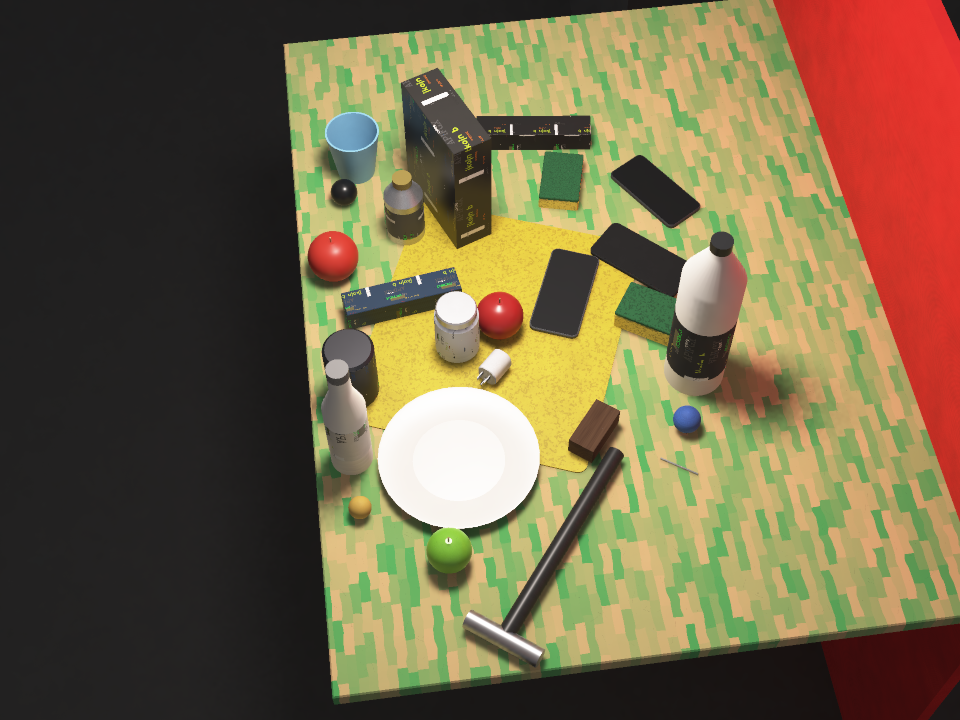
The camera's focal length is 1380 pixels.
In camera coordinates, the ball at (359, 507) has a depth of 1.9 metres.
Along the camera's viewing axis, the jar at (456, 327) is 2.0 metres out.
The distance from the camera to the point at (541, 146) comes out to 2.3 metres.
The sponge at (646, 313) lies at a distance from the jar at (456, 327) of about 0.3 metres.
